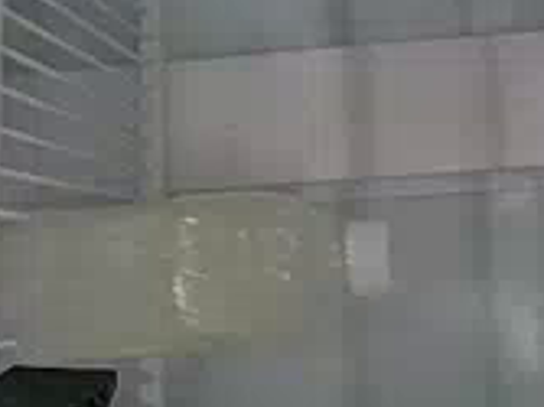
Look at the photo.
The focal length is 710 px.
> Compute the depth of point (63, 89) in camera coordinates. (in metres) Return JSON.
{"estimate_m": 0.457}
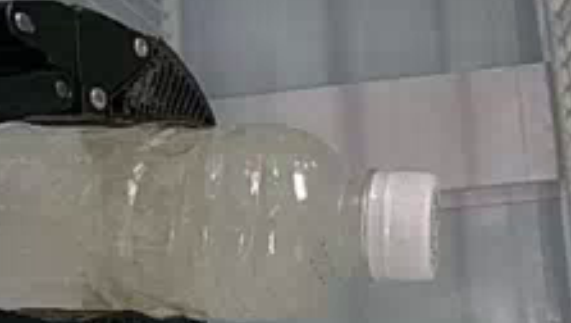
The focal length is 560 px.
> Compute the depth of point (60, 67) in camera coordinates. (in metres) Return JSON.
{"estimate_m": 0.134}
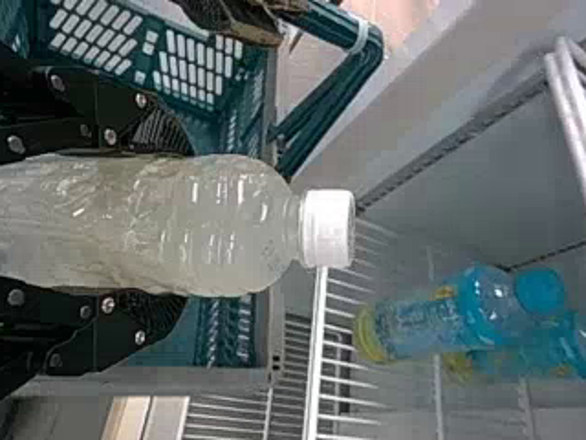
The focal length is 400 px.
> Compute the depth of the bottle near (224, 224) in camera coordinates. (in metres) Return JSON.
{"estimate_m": 0.143}
